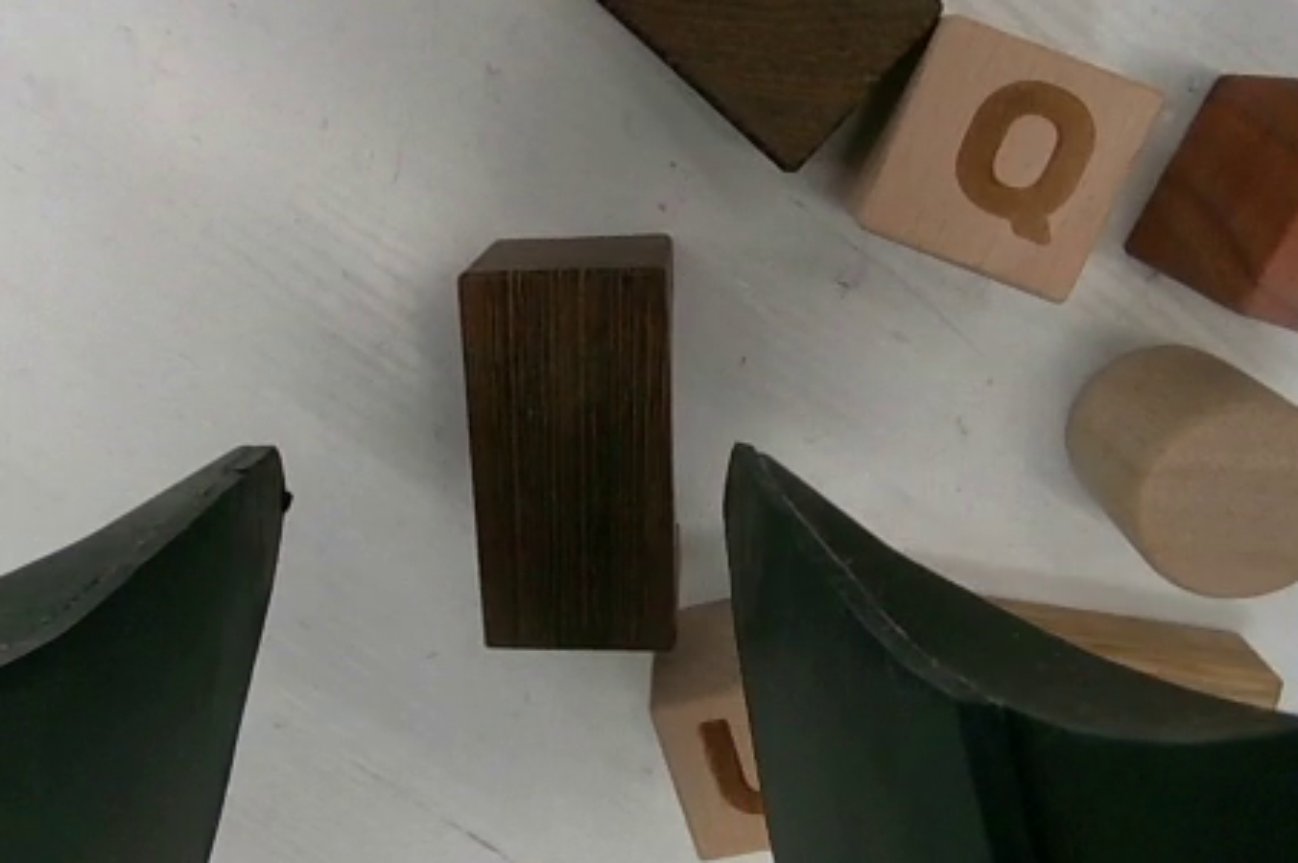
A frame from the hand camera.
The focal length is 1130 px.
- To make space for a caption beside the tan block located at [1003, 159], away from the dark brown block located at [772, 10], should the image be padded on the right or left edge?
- right
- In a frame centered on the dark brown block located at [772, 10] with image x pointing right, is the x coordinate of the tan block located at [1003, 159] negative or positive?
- positive
